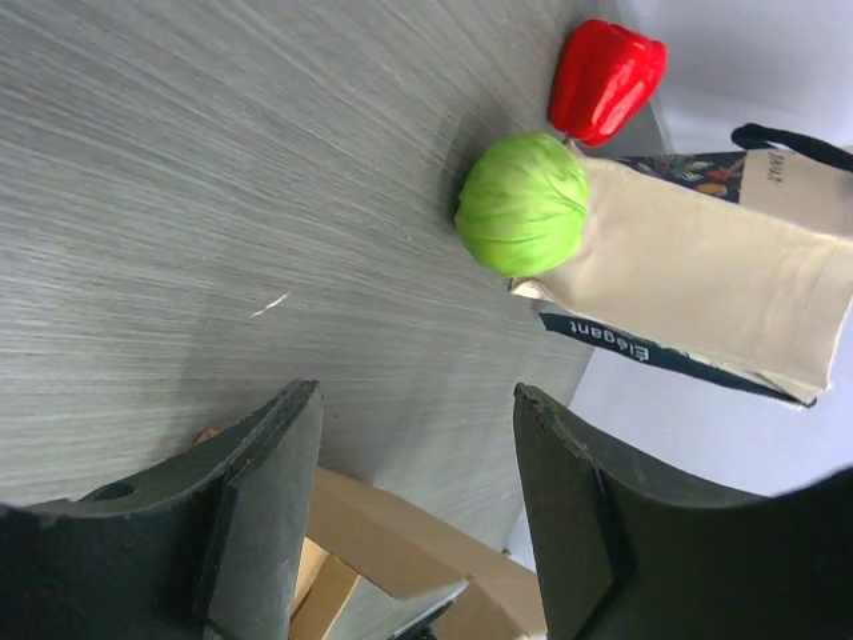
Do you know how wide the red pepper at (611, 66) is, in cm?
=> Approximately 7.3 centimeters.
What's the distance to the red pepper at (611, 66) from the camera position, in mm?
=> I'd say 385 millimeters.
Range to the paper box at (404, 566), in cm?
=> 23.4 centimeters.
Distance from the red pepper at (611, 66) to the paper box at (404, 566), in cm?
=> Around 36.6 centimeters.
